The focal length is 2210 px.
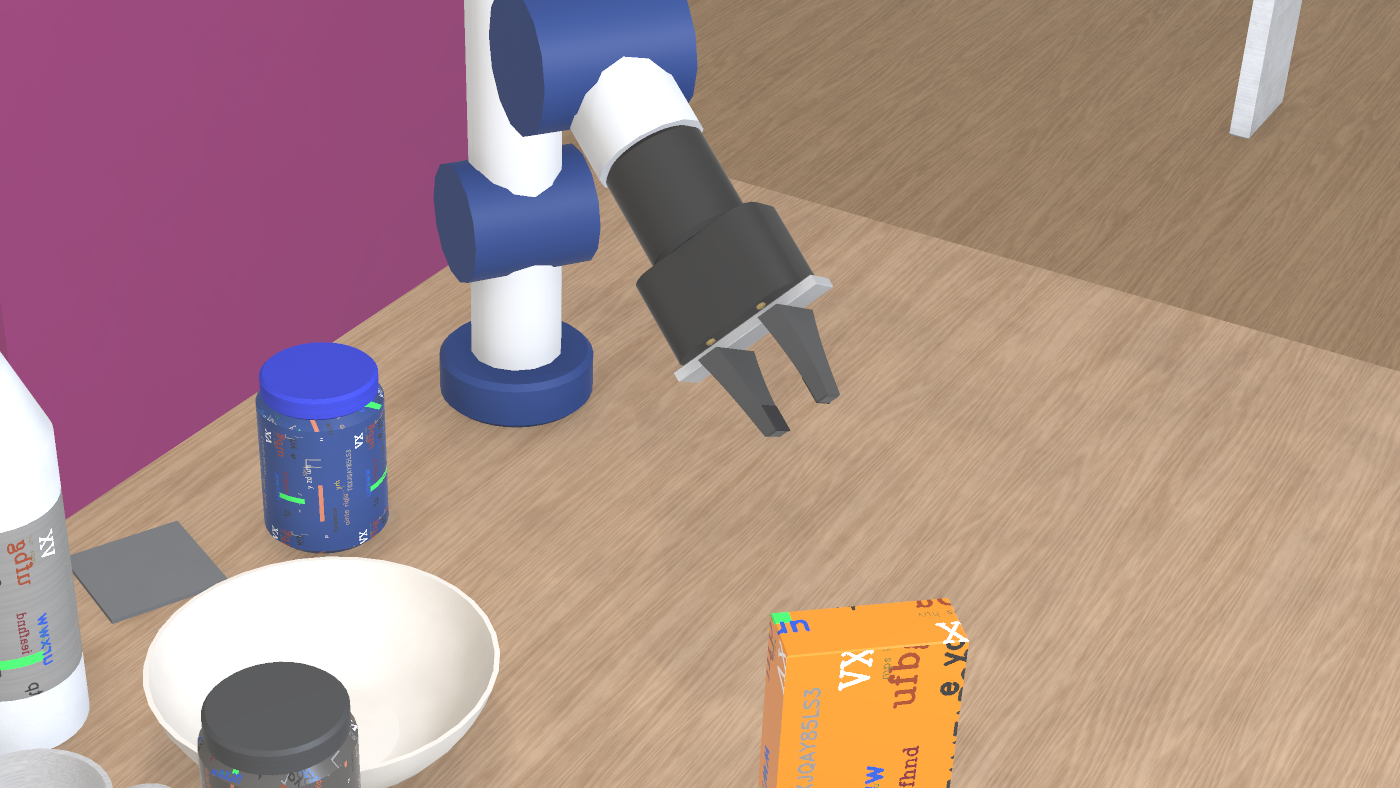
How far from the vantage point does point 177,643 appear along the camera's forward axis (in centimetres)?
124.4

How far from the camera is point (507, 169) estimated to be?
1.454m

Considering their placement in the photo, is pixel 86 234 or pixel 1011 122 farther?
pixel 1011 122

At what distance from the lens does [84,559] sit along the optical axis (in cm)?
137.8

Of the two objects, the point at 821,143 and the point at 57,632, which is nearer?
the point at 57,632

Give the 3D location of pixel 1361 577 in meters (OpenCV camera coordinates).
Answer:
(0.426, 0.118, 1.423)

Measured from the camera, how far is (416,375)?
1589 millimetres

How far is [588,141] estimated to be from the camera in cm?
118.4

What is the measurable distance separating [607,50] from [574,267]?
57.2 cm

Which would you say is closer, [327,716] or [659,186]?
[327,716]

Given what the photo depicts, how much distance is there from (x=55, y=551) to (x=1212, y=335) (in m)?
0.903

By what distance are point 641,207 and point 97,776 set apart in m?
0.401

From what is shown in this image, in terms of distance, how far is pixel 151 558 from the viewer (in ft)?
4.533

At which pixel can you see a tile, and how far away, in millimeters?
(145, 571), 1370 millimeters

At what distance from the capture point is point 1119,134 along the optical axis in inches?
155.45

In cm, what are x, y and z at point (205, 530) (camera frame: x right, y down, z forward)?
(-31.7, 8.7, 141.5)

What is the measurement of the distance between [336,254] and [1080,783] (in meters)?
1.432

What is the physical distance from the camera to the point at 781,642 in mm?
1081
